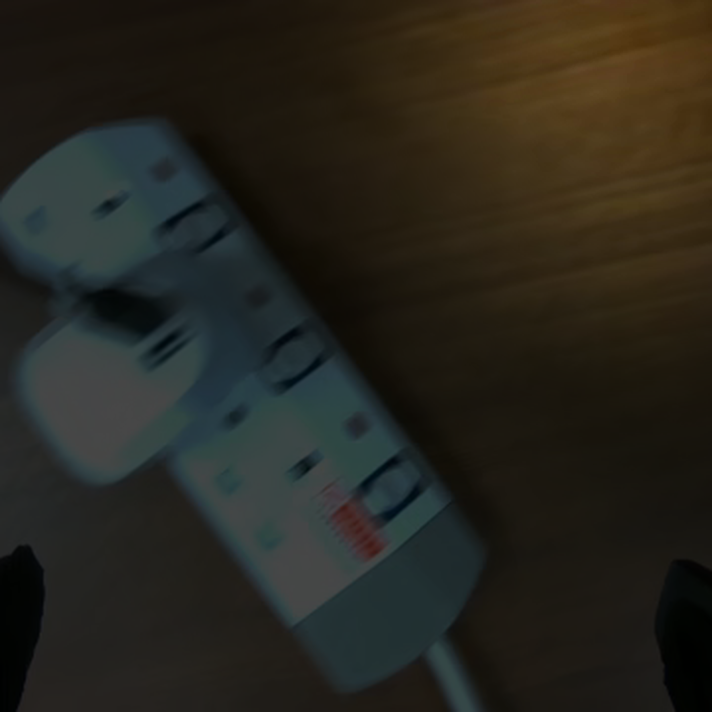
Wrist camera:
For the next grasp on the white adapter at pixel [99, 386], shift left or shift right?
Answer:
left
